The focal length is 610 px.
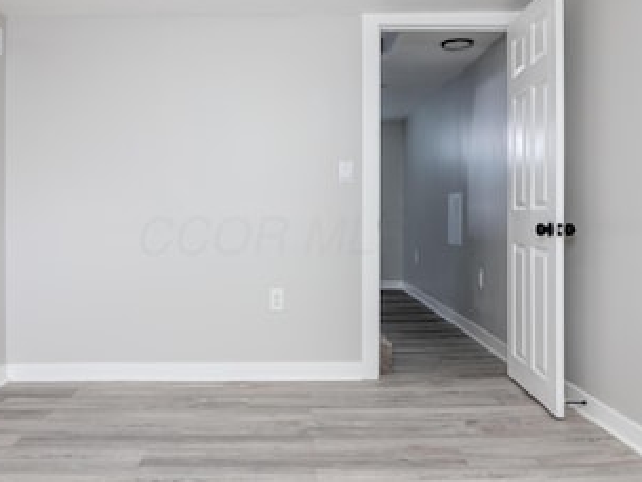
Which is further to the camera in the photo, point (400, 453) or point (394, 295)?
point (394, 295)

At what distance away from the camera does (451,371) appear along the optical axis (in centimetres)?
369

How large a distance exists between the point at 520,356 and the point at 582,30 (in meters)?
1.65

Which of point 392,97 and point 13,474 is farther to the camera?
point 392,97

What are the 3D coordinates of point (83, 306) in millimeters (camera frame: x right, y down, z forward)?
(-1376, 375, 3388)

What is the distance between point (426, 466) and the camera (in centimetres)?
230

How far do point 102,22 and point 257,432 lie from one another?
240 cm

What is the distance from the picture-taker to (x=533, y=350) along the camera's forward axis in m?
3.11

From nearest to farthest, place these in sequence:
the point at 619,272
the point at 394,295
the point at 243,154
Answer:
the point at 619,272 < the point at 243,154 < the point at 394,295

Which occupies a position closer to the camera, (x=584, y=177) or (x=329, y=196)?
(x=584, y=177)

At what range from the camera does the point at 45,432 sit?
2548 millimetres

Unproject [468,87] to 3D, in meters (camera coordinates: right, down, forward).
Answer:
(1.15, -1.23, 4.92)

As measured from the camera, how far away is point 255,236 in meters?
3.46

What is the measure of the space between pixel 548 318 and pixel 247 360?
162 cm

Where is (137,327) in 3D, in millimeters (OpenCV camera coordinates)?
(-1063, 496, 3417)

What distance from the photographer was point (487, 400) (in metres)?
3.12

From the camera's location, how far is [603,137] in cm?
273

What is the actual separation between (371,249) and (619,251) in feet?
4.16

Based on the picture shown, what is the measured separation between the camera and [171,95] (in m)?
3.39

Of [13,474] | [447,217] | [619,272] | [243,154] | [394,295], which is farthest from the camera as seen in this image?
[394,295]

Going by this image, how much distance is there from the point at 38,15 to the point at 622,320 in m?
3.32

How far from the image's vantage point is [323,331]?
138 inches

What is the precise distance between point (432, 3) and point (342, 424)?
221 centimetres
